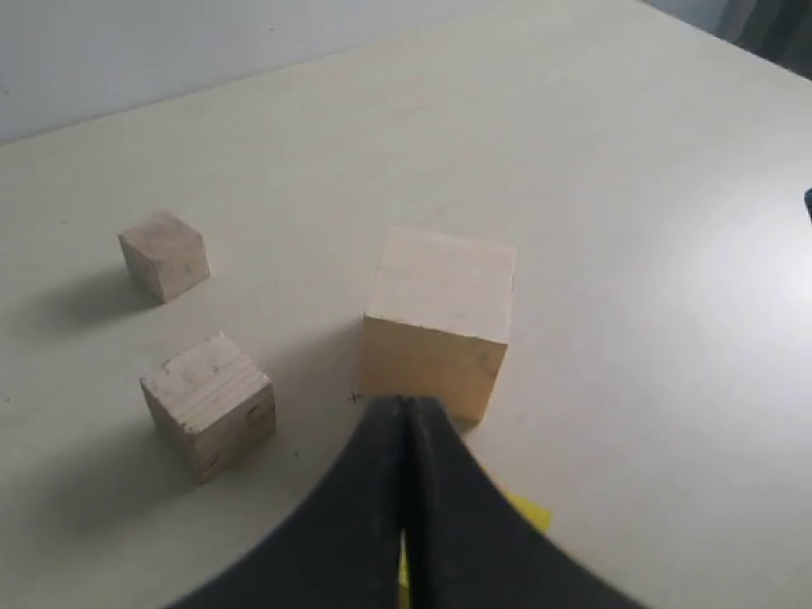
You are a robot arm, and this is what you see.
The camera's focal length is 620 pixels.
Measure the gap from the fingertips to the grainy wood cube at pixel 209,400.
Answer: 9 inches.
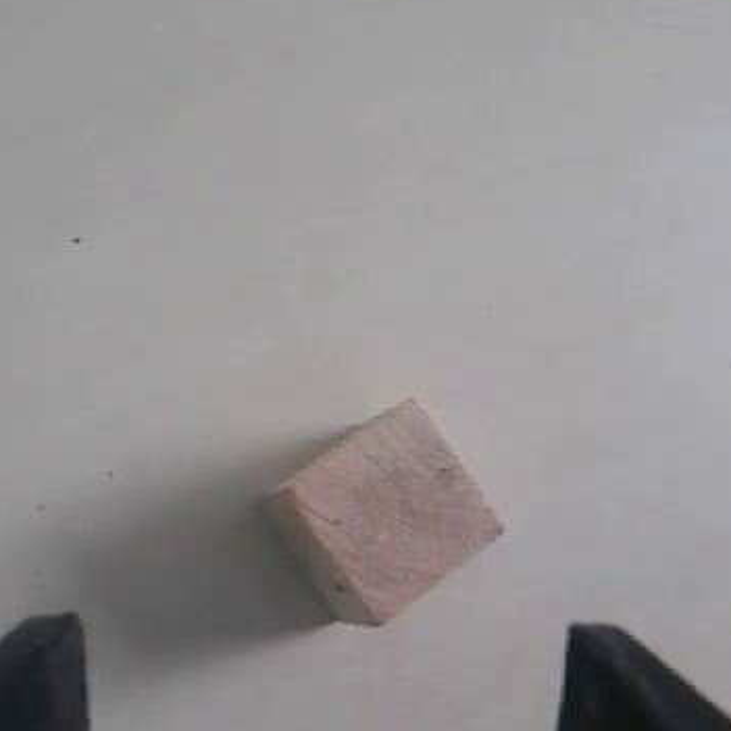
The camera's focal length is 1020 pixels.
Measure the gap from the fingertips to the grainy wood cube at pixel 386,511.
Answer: 5 inches.
